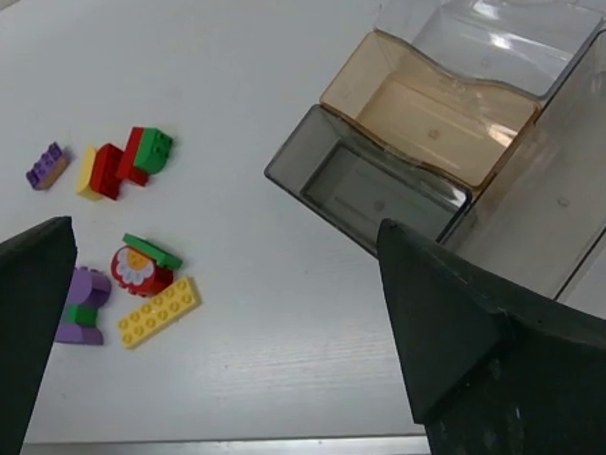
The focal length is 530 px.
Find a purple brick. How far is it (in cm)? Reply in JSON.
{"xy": [68, 336], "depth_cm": 55.8}
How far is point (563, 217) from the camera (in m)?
0.404
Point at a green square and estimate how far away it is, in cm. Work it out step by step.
Position in the image: (156, 146)
Endpoints: (146, 173), (160, 130)
Apparent span = sqrt((160 - 146)^2 + (173 - 130)^2) = 45 px
Physical span ≈ 5.1 cm
Distance from the camera = focal length * physical span / apparent span = 530 * 5.1 / 45 = 60.1 cm
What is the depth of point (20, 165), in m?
0.751
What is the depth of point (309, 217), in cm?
50.9
